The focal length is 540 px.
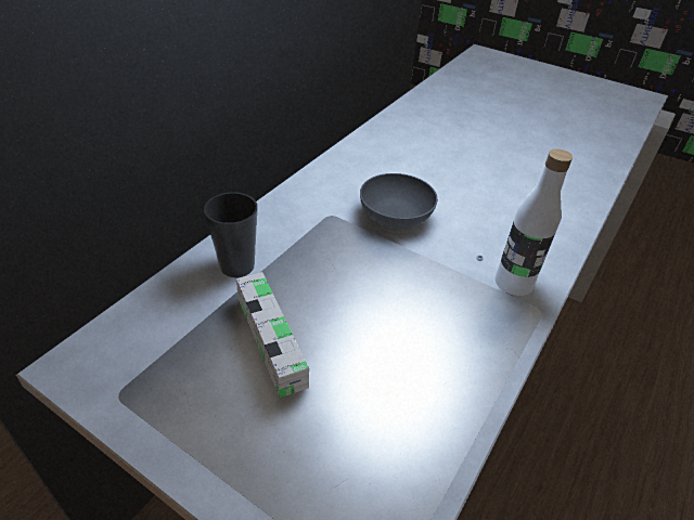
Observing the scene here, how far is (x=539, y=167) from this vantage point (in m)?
1.119

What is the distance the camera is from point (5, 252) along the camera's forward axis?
81.4cm

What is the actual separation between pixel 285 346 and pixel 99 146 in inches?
18.91

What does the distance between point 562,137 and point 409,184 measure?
1.491 feet

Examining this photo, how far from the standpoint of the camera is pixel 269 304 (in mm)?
736

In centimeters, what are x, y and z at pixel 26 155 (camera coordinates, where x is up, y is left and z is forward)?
(15.2, 46.5, 77.9)

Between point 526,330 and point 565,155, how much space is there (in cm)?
25.1

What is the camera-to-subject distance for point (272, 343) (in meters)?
0.687

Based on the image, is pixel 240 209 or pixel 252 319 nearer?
pixel 252 319

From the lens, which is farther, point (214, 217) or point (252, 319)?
point (214, 217)

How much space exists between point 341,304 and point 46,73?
531mm

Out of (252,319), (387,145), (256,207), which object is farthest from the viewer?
(387,145)

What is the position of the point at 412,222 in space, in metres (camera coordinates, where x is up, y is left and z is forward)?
(0.062, -0.109, 0.899)

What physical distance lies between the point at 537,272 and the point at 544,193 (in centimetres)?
13.7

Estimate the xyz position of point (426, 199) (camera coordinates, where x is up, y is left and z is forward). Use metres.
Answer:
(0.107, -0.142, 0.969)

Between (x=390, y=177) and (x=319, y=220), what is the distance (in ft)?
0.514

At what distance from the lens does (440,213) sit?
3.223 feet

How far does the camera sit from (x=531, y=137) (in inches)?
47.71

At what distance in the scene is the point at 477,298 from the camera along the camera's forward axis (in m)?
0.827

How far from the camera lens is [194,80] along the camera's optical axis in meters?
0.996

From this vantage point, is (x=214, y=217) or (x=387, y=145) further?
(x=387, y=145)

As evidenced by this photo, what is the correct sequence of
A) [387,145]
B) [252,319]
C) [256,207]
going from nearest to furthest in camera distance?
[252,319]
[256,207]
[387,145]

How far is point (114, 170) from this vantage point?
92.4cm
